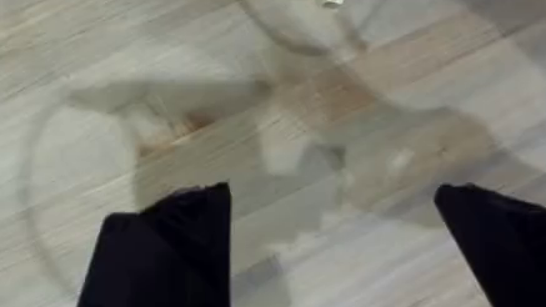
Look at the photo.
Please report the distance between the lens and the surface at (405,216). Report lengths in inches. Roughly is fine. 18
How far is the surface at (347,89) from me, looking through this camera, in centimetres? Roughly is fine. 45
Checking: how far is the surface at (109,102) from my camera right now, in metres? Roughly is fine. 0.39
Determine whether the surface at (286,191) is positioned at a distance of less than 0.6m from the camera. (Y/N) Y
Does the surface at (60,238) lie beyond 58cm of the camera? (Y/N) N
